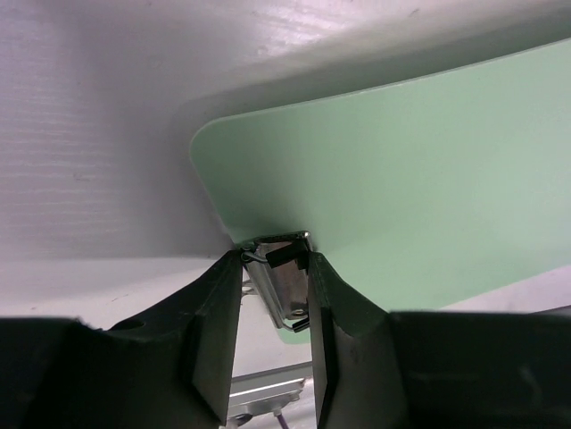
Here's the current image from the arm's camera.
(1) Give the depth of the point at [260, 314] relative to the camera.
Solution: 8.3 inches.
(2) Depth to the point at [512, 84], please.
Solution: 4.7 inches.
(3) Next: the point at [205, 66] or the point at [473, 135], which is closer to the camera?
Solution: The point at [205, 66].
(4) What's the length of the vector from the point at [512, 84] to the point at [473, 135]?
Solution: 0.8 inches.
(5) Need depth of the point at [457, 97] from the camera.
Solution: 4.6 inches.
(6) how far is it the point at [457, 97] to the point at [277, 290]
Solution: 4.3 inches.
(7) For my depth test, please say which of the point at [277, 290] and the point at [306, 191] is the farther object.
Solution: The point at [277, 290].
